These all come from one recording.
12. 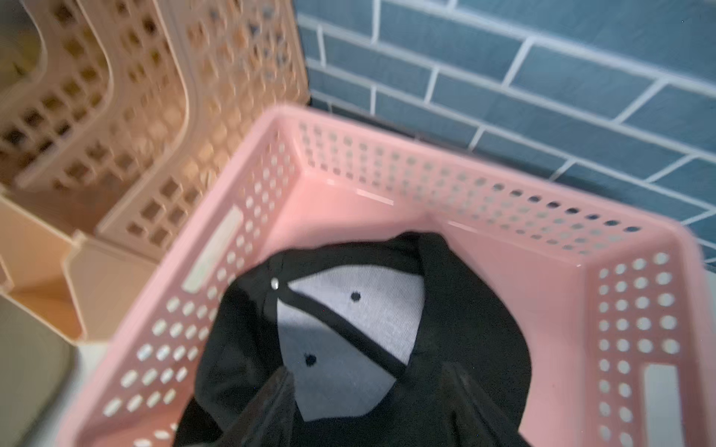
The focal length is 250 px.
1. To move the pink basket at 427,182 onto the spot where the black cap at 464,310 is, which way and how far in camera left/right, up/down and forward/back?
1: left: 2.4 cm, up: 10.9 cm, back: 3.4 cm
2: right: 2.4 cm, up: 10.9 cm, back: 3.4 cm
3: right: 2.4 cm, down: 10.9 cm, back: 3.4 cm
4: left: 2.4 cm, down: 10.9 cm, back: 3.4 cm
3
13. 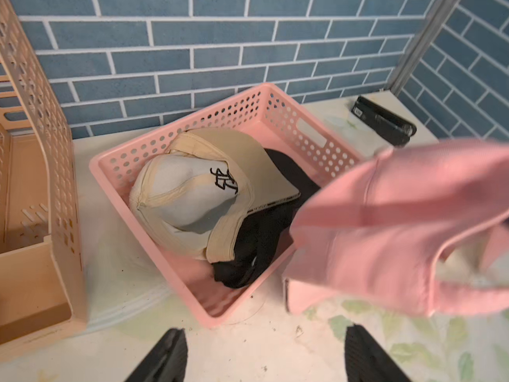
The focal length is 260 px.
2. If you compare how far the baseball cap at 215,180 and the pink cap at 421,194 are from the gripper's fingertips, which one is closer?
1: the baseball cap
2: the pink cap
2
